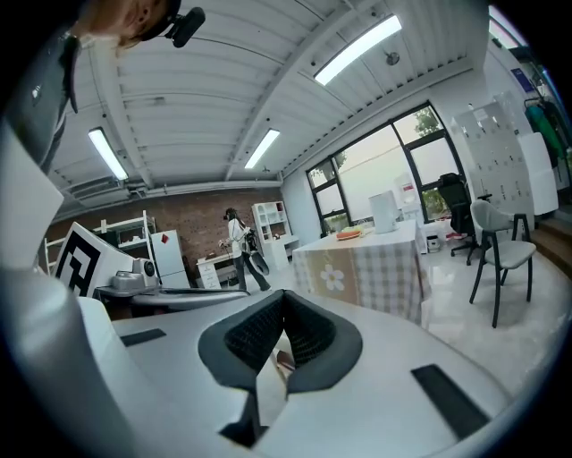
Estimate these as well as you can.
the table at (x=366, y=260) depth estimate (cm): 58.1
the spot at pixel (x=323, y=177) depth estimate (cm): 352.4
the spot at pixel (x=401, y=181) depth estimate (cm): 172.2
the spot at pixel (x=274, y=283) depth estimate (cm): 250.5
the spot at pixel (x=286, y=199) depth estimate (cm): 446.7
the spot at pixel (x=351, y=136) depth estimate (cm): 250.0
